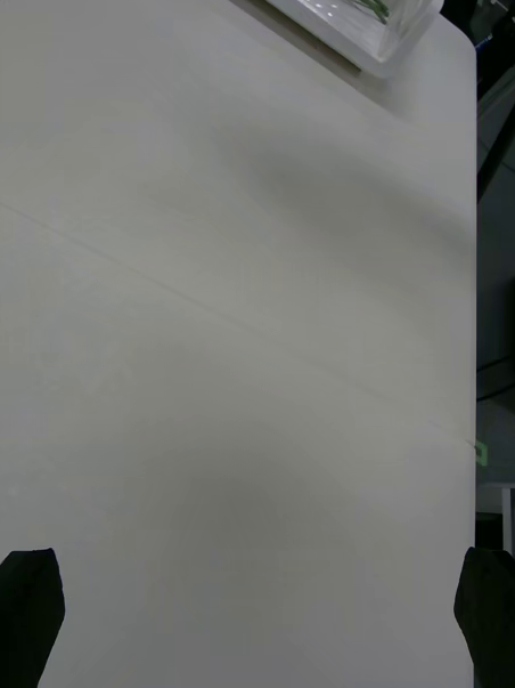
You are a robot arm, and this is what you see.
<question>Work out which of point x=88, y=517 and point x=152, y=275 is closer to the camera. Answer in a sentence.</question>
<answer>Of point x=152, y=275 and point x=88, y=517, the one nearer the lens is point x=88, y=517.</answer>
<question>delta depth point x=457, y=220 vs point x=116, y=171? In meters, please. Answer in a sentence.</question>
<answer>Point x=457, y=220 is more remote from the camera than point x=116, y=171 by 0.199 metres.</answer>
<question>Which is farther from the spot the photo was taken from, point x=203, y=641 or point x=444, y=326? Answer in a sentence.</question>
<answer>Depth comparison of point x=203, y=641 and point x=444, y=326: the farther is point x=444, y=326.</answer>
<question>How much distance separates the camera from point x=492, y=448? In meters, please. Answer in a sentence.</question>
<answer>Point x=492, y=448 has a depth from the camera of 1.515 metres.</answer>
